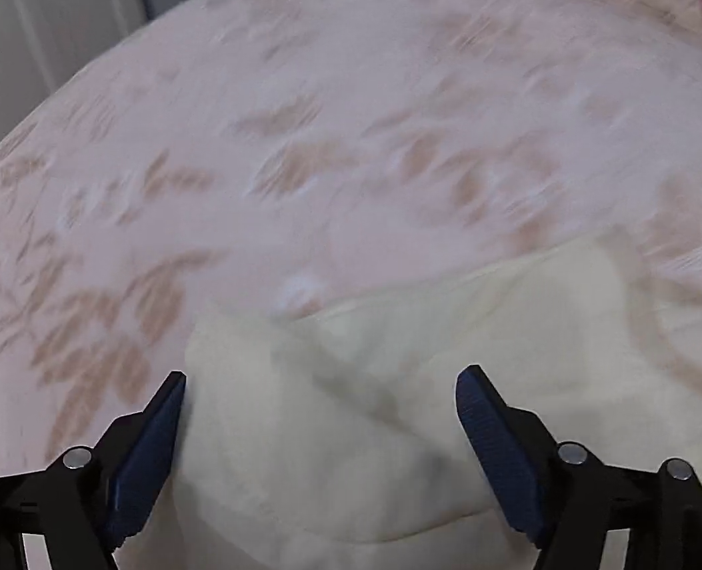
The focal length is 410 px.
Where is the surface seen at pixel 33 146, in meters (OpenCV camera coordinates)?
(-0.294, -0.126, 0.281)

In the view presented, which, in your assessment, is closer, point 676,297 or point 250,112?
point 676,297

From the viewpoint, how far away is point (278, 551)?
9.8cm

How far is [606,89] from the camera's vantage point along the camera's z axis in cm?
33.1

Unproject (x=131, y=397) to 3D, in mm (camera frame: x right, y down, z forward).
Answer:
(-96, 51, 158)

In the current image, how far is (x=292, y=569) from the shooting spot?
0.096 m

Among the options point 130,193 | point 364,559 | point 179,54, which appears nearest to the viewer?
point 364,559

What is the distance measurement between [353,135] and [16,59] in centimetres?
105.4

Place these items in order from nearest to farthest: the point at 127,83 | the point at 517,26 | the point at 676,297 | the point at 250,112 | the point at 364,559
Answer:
1. the point at 364,559
2. the point at 676,297
3. the point at 250,112
4. the point at 127,83
5. the point at 517,26

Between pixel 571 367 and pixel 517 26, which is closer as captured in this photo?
pixel 571 367

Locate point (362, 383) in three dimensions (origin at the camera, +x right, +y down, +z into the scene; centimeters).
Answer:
(0.4, 3.3, 13.7)

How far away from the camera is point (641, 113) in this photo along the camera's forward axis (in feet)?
0.998

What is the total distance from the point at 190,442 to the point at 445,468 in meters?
0.076

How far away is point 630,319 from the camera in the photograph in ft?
0.484

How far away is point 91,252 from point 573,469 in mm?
246

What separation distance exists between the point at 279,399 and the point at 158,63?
427 mm

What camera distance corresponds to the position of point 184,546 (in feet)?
0.316

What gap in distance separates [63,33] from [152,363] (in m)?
1.217

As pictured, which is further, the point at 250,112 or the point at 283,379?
the point at 250,112

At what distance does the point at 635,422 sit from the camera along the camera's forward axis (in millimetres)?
126

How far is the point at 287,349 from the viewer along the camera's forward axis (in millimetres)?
126

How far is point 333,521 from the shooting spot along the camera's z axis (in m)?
0.103

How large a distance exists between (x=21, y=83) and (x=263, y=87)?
0.942 metres
